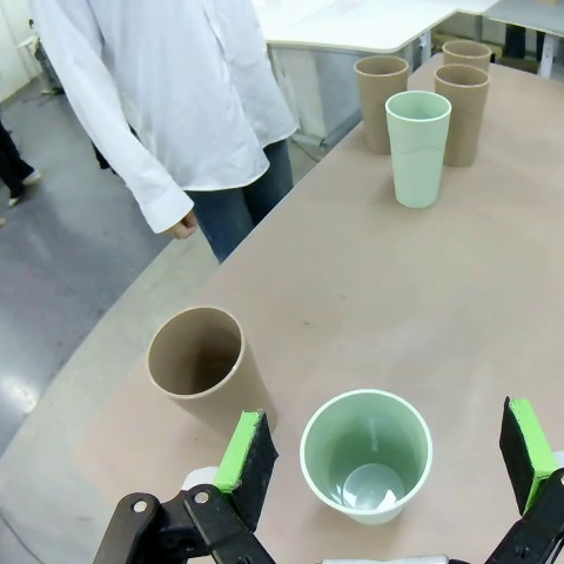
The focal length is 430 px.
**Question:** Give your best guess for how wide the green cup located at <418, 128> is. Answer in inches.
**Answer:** Looks like 2.9 inches.

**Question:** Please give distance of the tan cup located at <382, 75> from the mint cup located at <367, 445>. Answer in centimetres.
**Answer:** About 52.4 centimetres apart.

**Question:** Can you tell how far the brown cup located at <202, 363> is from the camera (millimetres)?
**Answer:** The brown cup located at <202, 363> sits about 396 millimetres away.

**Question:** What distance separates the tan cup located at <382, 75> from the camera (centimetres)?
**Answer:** 59.8 centimetres.

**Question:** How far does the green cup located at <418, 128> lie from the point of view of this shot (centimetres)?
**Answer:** I'd estimate 51.1 centimetres.

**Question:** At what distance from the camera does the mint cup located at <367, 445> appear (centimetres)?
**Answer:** About 36.7 centimetres.

